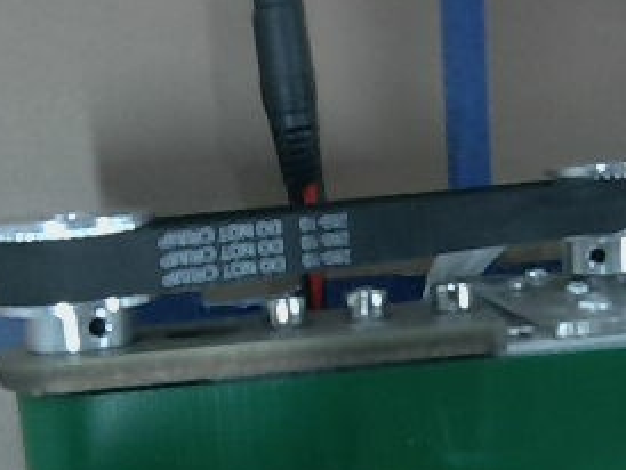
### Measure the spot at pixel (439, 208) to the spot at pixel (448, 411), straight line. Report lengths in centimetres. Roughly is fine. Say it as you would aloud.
Four centimetres.

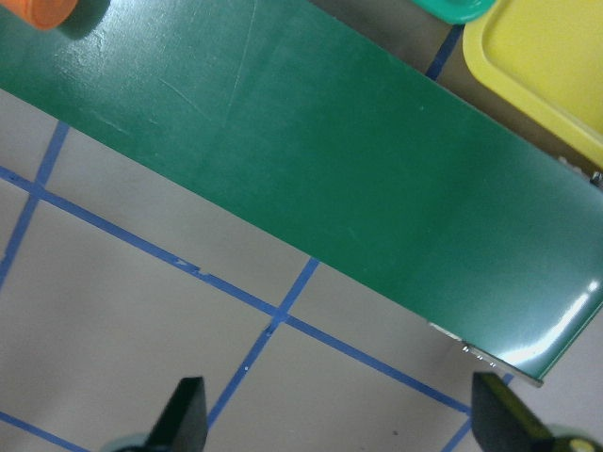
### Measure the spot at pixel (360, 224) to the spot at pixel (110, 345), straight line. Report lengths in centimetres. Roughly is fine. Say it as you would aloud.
Twenty-eight centimetres.

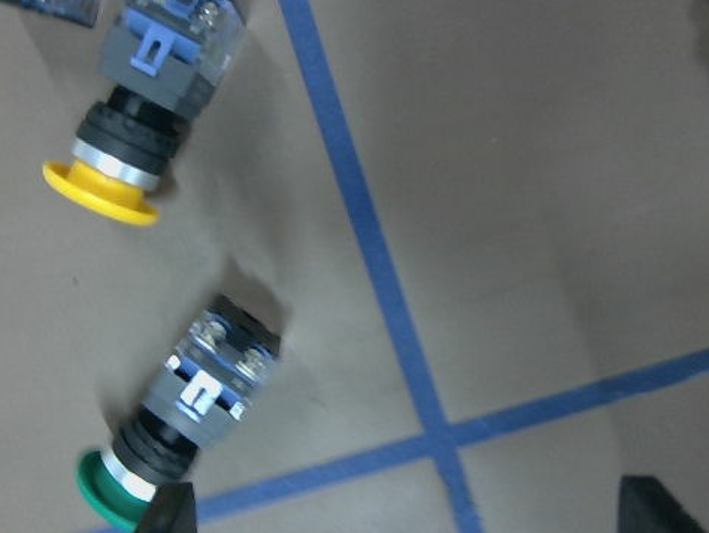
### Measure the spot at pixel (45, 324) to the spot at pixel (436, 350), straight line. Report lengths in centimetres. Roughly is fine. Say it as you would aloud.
Fourteen centimetres.

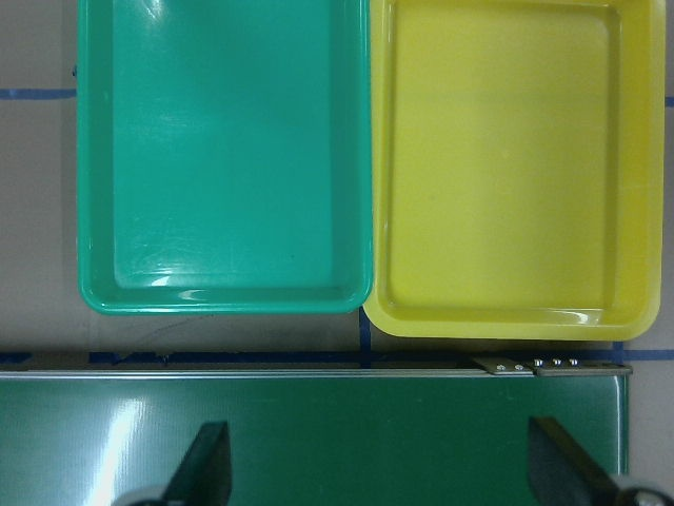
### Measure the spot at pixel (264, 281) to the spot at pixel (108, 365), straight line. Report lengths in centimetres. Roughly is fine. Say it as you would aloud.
Sixteen centimetres.

